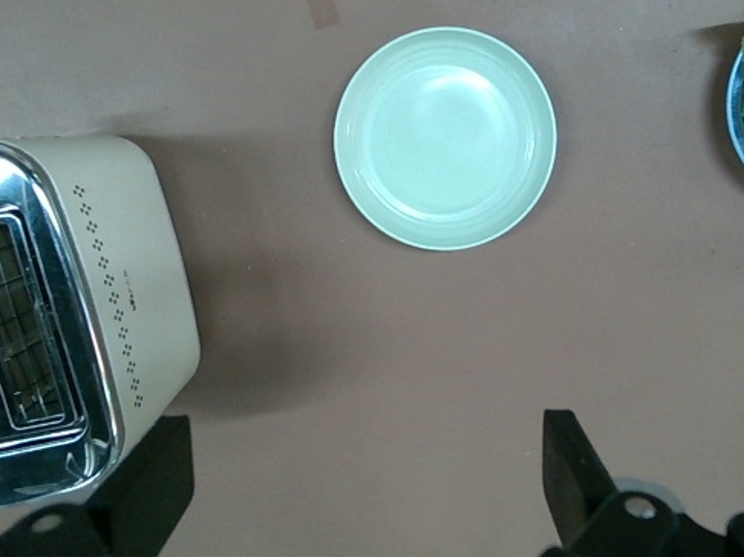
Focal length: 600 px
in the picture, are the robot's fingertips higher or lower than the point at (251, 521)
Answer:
Higher.
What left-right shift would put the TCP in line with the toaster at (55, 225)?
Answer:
Left by 21.8 cm.
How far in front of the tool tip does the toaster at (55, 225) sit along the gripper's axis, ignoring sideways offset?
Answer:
21.9 cm.
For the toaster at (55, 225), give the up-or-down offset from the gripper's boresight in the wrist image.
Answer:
Up by 2.7 cm.
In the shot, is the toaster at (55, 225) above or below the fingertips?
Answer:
Above.
